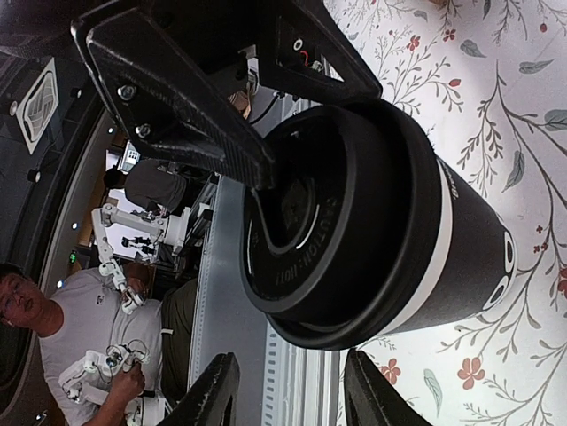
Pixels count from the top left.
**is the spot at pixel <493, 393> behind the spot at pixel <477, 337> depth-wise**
No.

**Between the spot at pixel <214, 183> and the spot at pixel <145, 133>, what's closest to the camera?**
The spot at pixel <145, 133>.

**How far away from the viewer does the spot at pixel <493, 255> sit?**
About 101 millimetres.

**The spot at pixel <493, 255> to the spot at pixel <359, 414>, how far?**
About 80 millimetres.

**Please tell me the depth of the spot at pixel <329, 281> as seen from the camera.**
About 72 millimetres.

